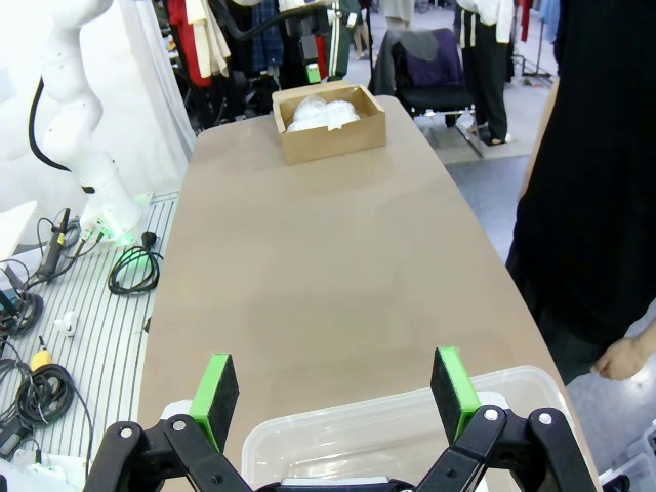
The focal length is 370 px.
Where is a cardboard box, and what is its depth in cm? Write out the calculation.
Pixel: (303, 146)
Opposite edges: (277, 129), (381, 108)
Span in pixels = sqrt((381 - 277)^2 + (129 - 108)^2) = 106 px
True span: about 23.6 cm
Distance = focal length * true span / span in pixels = 370 * 23.6 / 106 = 82.4 cm
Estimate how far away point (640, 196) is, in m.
0.39
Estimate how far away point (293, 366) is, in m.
0.50
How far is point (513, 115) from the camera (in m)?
2.73
